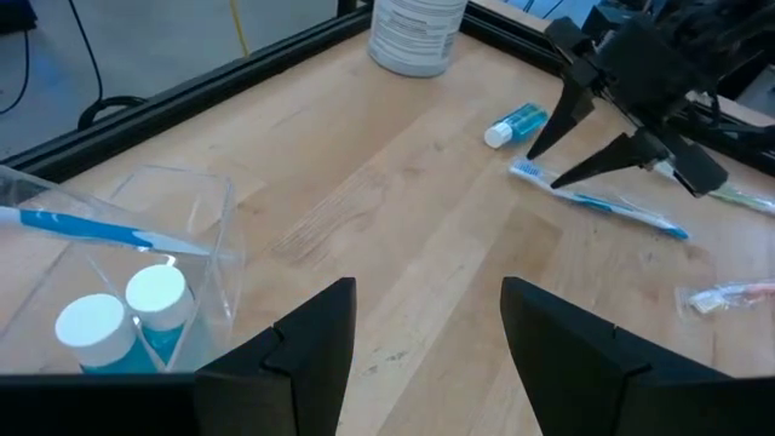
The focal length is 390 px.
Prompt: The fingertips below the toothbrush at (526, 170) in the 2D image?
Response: Yes.

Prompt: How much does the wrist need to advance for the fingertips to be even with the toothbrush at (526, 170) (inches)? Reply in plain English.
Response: Only counting the approach direction, the toothbrush at (526, 170) is forward of the fingertip plane by 11.7 inches.

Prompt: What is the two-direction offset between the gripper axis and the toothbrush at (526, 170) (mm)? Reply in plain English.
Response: To line the gripper up with the toothbrush at (526, 170) in its own frame, it should move 127 millimeters right and 32 millimeters down.

